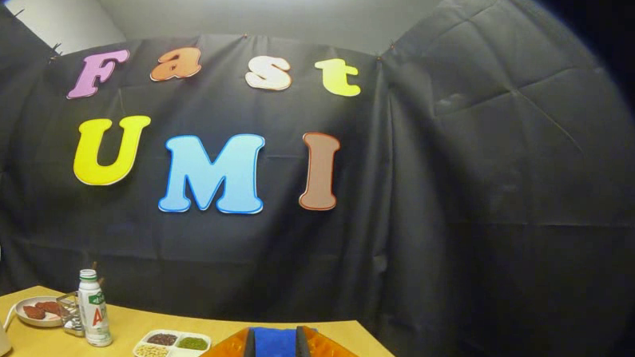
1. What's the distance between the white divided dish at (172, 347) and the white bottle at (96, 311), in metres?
About 0.185m apart.
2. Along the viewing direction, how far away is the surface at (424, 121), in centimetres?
88.8cm.
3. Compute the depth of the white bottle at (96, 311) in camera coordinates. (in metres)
Somewhere near 0.308m.
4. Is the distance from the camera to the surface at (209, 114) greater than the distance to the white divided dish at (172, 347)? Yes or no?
Yes
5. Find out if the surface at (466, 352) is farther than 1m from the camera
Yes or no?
No
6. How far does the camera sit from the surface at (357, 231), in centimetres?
Its depth is about 89.2cm.
